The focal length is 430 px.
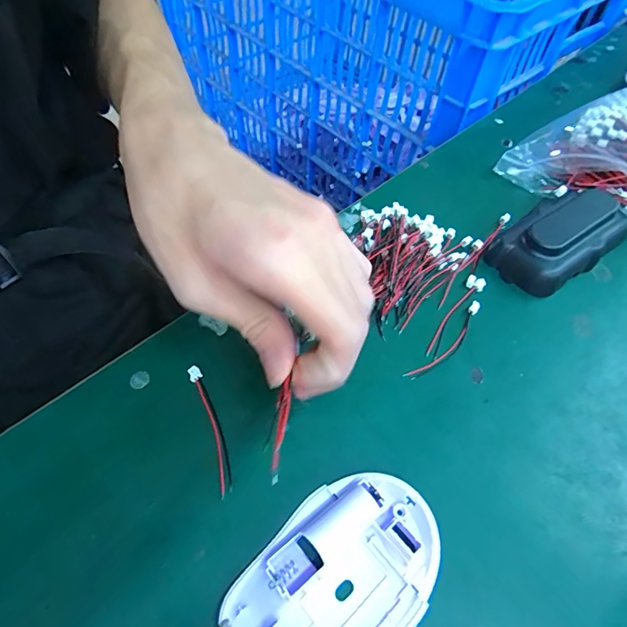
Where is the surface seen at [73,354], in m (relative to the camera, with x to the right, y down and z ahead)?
(-0.167, 0.029, 0.301)

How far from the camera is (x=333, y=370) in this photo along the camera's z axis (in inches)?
7.04

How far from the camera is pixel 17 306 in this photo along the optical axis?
0.960ft

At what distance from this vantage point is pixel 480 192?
347 mm

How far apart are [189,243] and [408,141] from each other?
1.392 feet

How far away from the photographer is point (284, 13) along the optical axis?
1.839 feet

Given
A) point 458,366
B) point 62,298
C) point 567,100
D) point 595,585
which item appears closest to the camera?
point 595,585

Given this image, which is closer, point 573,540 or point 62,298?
point 573,540

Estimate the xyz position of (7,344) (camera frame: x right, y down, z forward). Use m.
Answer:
(-0.200, 0.020, 0.284)

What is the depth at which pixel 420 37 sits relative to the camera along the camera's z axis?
1.462 ft

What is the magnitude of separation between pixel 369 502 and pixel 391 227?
7.31 inches

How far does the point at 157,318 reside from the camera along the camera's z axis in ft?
1.067

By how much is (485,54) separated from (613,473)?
0.373 m

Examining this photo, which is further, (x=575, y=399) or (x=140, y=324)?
(x=140, y=324)

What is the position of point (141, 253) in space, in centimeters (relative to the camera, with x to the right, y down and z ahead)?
(-13.2, -4.6, 33.2)

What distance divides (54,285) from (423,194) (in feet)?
0.946

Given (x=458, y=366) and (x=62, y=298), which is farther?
(x=62, y=298)

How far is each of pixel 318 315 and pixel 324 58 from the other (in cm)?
50.3

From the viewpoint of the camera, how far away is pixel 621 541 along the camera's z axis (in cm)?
19.7

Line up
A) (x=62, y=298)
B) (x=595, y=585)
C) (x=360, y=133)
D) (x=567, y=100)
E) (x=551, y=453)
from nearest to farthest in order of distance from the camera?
1. (x=595, y=585)
2. (x=551, y=453)
3. (x=62, y=298)
4. (x=567, y=100)
5. (x=360, y=133)

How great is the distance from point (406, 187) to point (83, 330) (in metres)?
0.275

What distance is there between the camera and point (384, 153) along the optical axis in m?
0.576

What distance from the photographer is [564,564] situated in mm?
191
